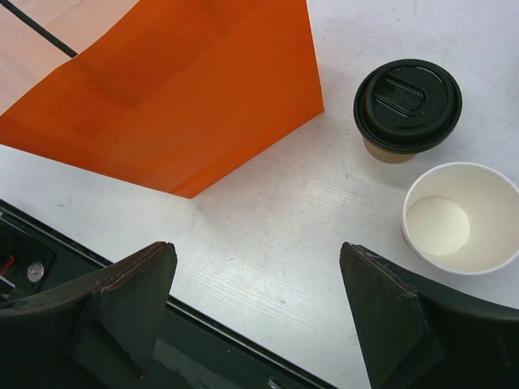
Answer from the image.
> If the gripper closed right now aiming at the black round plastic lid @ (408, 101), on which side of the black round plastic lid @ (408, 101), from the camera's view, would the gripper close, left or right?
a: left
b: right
a
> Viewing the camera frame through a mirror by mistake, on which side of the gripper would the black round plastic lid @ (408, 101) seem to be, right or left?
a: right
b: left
b
